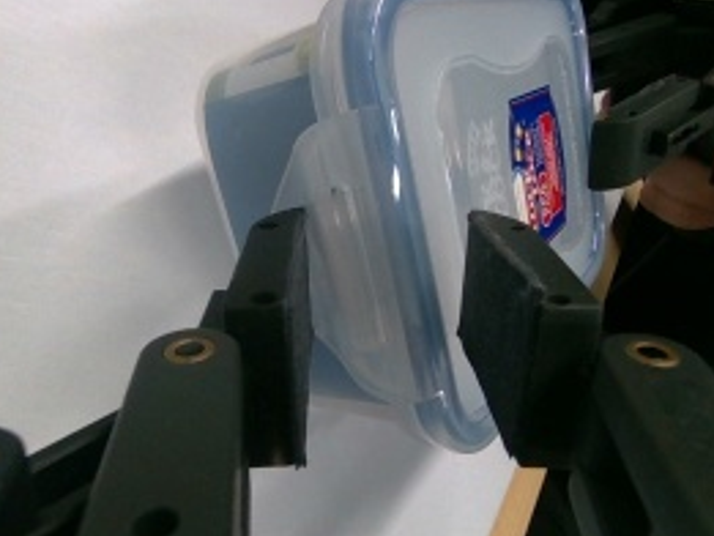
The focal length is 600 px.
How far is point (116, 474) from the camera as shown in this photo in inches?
2.14

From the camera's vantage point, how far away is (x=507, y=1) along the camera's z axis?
143 mm

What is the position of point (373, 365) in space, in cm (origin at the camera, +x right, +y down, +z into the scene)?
(0.3, 1.8, 11.2)

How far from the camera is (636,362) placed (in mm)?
71

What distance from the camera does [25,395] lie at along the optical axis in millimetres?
105

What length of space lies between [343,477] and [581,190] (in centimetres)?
10.9

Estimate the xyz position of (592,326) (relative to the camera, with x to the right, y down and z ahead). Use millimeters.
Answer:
(30, 7, 75)

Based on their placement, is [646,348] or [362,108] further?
[362,108]

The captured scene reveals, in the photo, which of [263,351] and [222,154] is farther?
[222,154]

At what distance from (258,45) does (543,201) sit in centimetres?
10.0

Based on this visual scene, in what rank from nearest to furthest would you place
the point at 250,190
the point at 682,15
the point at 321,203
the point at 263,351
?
the point at 263,351
the point at 321,203
the point at 250,190
the point at 682,15

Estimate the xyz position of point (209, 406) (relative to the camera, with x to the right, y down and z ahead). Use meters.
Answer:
(-0.016, 0.015, 0.064)

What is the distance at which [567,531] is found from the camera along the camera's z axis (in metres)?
0.279

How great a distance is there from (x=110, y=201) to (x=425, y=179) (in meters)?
0.071

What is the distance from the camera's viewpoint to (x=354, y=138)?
3.95 inches

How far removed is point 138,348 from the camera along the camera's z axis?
0.405ft

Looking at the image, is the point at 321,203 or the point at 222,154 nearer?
the point at 321,203

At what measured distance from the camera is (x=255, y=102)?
0.120 meters

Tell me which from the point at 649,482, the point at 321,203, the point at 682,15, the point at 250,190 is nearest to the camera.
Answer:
the point at 649,482

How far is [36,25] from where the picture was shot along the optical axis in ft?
0.446

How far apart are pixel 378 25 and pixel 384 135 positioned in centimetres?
1.8

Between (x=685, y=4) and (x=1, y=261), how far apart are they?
24.6cm
